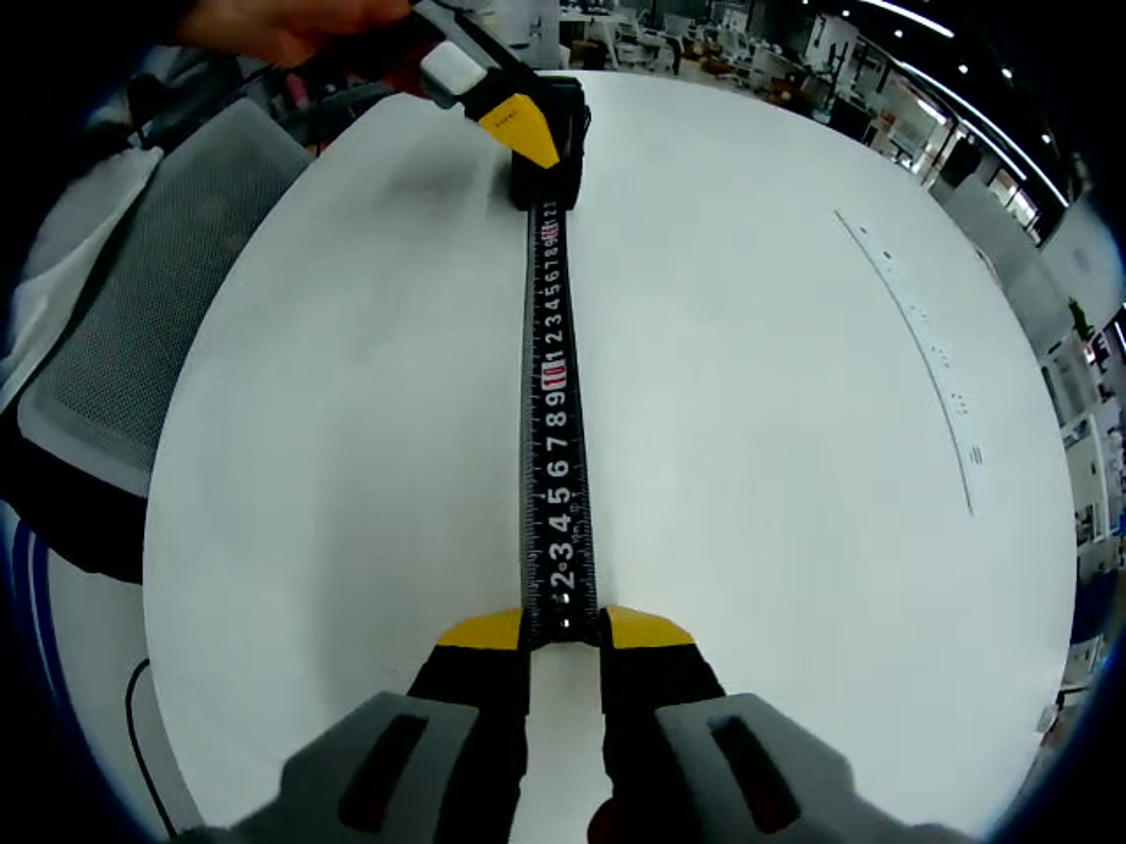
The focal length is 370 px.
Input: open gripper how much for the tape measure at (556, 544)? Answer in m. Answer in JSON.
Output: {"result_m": 0.023}
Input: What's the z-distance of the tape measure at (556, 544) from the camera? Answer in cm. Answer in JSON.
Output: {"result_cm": 12.3}
